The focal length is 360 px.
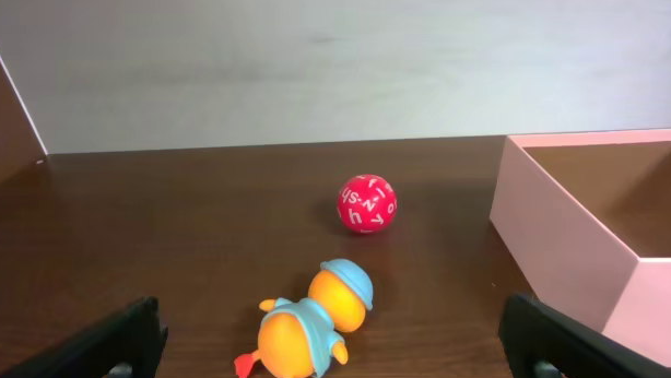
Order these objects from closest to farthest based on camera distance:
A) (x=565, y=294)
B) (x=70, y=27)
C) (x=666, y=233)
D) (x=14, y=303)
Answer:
(x=565, y=294)
(x=14, y=303)
(x=666, y=233)
(x=70, y=27)

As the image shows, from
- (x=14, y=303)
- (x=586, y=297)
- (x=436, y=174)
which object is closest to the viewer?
(x=586, y=297)

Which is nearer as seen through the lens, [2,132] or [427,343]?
[427,343]

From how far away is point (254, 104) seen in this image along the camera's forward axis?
614mm

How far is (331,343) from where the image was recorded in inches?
9.94

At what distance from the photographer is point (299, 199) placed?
18.80 inches

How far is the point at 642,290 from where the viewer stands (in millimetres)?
213

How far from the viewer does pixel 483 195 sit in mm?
463

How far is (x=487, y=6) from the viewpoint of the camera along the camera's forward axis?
0.531m

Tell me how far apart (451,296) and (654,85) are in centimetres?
56.8

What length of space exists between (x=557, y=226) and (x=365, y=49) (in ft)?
1.304

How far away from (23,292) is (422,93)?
58.6 centimetres

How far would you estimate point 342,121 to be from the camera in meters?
0.626

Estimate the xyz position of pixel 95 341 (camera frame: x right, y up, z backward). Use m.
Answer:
(-0.047, -0.030, -0.069)

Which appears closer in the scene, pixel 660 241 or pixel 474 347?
pixel 474 347

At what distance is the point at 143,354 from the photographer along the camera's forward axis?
8.5cm

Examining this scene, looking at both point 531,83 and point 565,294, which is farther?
point 531,83

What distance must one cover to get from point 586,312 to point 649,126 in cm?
55.5

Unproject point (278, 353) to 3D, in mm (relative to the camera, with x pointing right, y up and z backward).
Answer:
(-39, -110, -238)

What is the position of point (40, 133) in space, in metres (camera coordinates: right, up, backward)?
(-0.543, 0.102, -0.647)

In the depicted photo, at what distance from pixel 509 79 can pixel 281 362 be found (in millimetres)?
561

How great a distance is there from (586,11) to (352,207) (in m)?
0.489

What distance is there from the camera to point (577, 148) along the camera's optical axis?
362 millimetres
